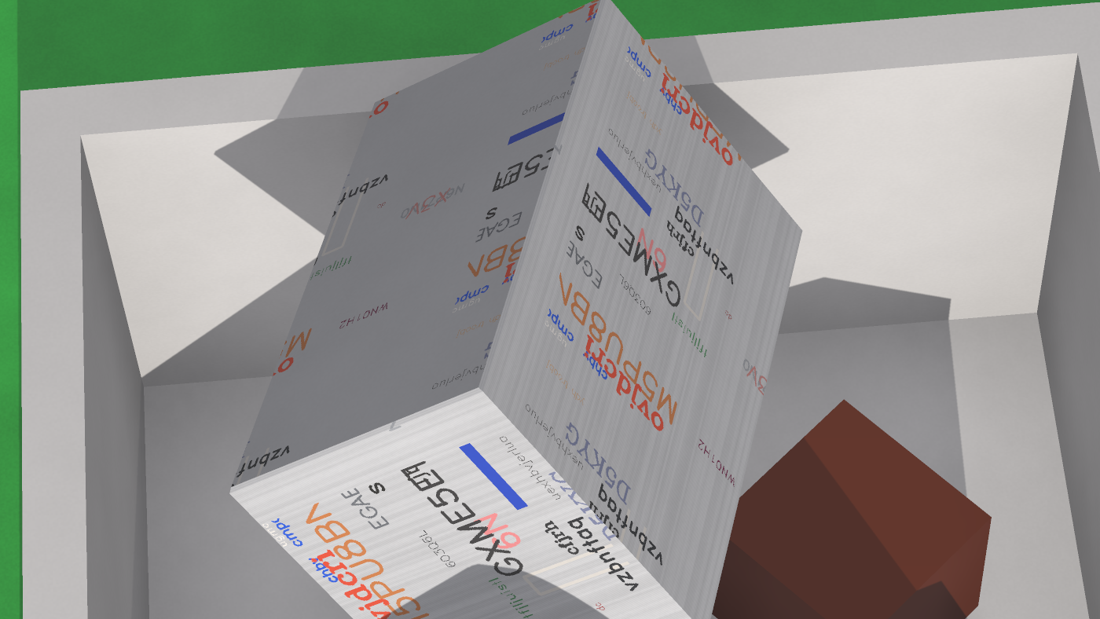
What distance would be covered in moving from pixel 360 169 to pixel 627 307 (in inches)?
3.33

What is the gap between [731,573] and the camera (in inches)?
35.08

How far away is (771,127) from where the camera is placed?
87.8cm

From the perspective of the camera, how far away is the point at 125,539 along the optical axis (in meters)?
0.883

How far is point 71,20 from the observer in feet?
3.358

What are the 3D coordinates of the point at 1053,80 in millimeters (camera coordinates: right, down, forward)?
(118, -54, 870)

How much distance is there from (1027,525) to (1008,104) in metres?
0.116

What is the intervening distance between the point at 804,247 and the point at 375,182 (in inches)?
5.57

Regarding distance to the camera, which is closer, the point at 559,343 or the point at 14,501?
the point at 559,343

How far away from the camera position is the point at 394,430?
747 millimetres

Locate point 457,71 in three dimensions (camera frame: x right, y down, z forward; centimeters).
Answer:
(-2.1, -5.4, 84.3)

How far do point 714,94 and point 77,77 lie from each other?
22.5cm

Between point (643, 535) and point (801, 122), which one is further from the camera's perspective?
point (801, 122)

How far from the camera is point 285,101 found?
2.825 feet

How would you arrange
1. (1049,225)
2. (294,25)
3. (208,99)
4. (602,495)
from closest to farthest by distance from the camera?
1. (602,495)
2. (208,99)
3. (1049,225)
4. (294,25)

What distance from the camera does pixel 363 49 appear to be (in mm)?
1015

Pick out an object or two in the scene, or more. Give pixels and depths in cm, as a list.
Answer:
- block (852, 534): 87.7 cm

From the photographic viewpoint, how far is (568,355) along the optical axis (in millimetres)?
763
